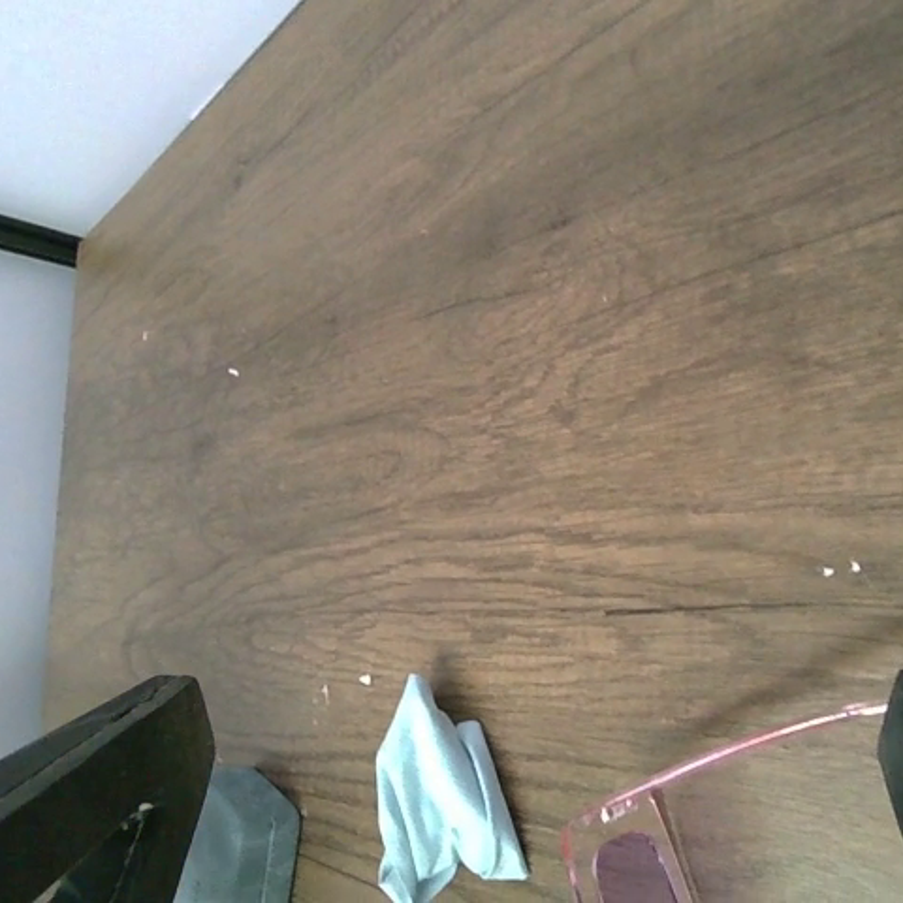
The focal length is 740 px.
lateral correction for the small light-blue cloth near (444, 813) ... Left: 3.9 cm
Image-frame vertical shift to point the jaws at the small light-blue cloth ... Down
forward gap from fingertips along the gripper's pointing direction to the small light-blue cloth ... 13.3 cm
